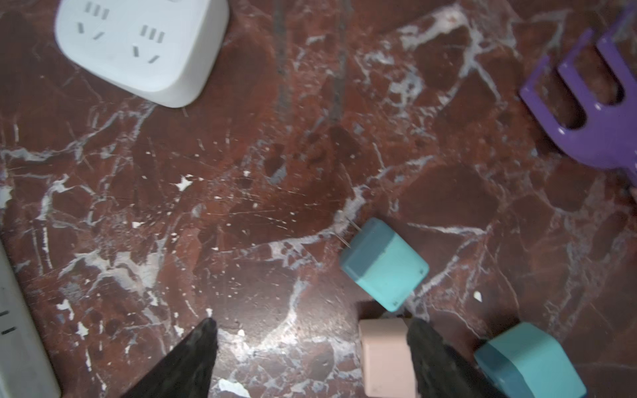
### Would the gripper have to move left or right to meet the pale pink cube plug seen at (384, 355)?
Right

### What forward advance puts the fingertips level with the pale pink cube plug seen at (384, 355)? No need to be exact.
0.03 meters

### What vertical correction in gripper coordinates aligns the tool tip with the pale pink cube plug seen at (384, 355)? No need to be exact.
0.07 meters down

